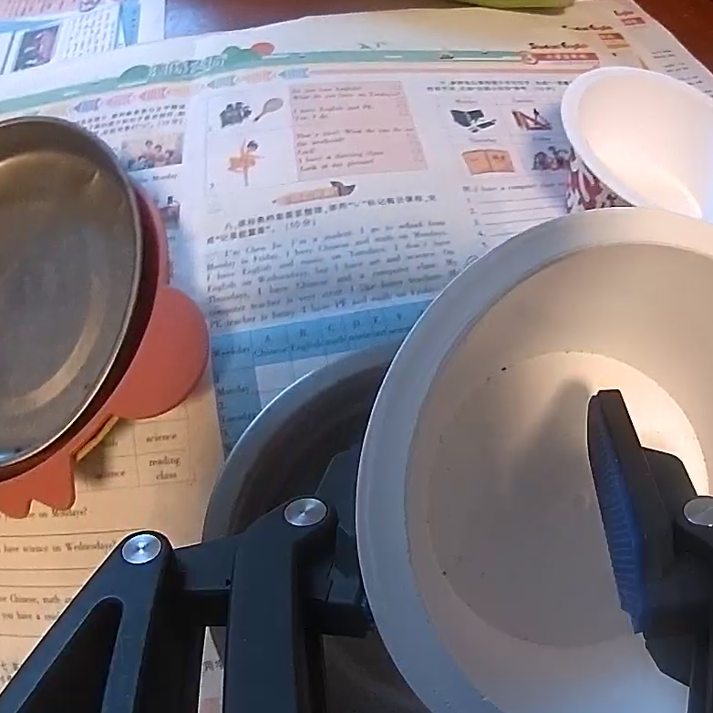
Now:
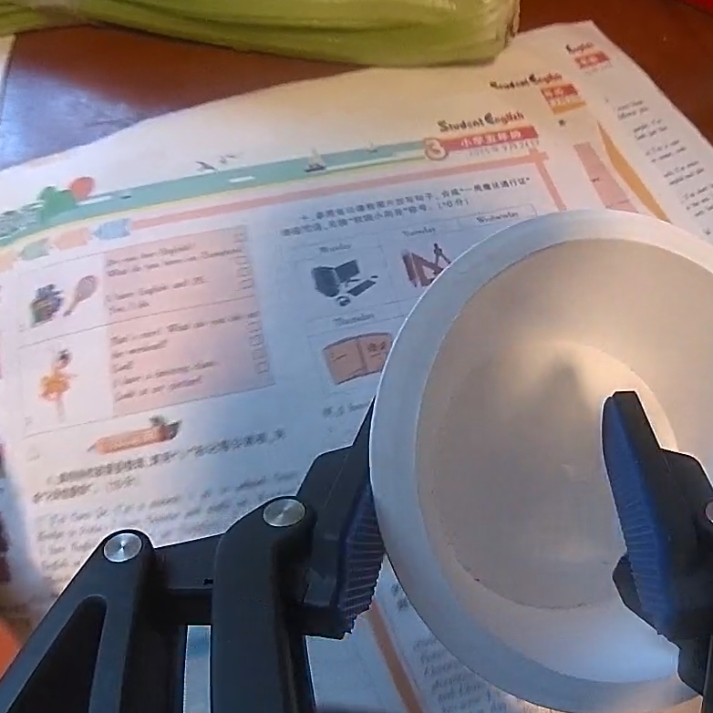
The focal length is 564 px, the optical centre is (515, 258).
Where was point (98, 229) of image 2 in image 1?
[281, 72]
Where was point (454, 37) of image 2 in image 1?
out of view
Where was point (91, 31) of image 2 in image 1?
out of view
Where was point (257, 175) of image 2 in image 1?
[405, 55]
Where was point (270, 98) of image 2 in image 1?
[406, 14]
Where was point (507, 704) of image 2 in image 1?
hidden
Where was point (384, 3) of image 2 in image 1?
out of view
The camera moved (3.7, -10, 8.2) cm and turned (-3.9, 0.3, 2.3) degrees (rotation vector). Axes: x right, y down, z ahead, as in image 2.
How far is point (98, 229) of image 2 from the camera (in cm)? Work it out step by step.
Match in image 1: (281, 72)
Lens distortion: too large to triangulate
Estimated depth ≈ 18.3 cm
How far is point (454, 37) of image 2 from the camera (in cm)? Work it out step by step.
Match in image 1: out of view, so can't triangulate
Estimated depth ≈ 25.5 cm
